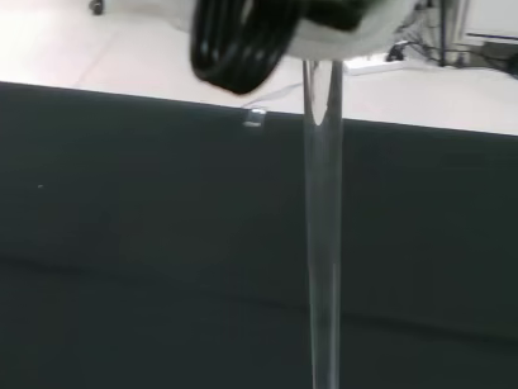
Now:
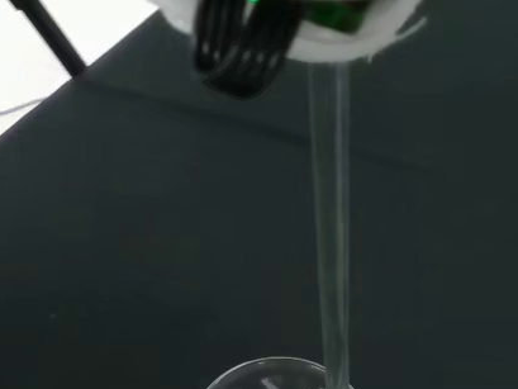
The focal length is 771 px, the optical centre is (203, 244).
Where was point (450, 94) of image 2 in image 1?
[162, 216]
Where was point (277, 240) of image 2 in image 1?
[29, 358]
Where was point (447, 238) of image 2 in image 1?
[166, 337]
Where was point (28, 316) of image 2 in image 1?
out of view
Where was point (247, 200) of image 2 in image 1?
[0, 327]
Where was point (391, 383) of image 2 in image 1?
out of view
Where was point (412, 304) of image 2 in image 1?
out of view
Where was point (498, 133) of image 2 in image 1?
[200, 245]
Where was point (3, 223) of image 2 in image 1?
out of view
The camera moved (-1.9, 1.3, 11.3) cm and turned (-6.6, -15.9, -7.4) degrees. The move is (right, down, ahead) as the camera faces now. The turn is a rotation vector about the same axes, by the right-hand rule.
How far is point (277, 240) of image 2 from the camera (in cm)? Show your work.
Match in image 1: (29, 358)
Lens distortion: small
Without the rotation = (29, 358) rotated by (6.6, 15.9, 7.4) degrees = (239, 257)
Parallax in x = 239 − 277 = -38 px
Pixels from centre = 239 − 203 = 36 px
Depth = (focal length × move right − pixels from centre × move ahead) / parallax = (771 × (-1.9) − 36 × 11.3) / (-38) = (-1464.9 − 406.8) / (-38) = -1871.7 / (-38) = 49.3 cm
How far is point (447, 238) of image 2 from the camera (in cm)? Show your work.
Match in image 1: (166, 337)
Lens distortion: small
Without the rotation = (166, 337) rotated by (6.6, 15.9, 7.4) degrees = (376, 257)
Parallax in x = 376 − 447 = -71 px
Pixels from centre = 376 − 203 = 173 px
Depth = (focal length × move right − pixels from centre × move ahead) / parallax = (771 × (-1.9) − 173 × 11.3) / (-71) = (-1464.9 − 1954.9) / (-71) = -3419.8 / (-71) = 48.2 cm
